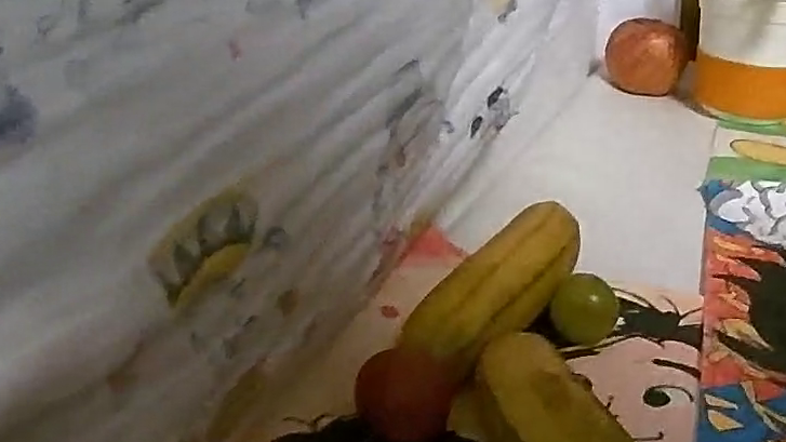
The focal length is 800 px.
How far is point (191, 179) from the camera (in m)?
0.161
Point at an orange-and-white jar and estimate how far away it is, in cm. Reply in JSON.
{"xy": [753, 45], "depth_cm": 51.5}
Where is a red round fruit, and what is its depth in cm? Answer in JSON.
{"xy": [407, 397], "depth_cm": 23.8}
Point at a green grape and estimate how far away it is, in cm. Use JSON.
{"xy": [585, 305], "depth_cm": 29.4}
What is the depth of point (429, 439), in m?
0.242
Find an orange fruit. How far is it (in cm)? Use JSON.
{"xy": [647, 56], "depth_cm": 57.4}
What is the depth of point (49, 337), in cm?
13.1
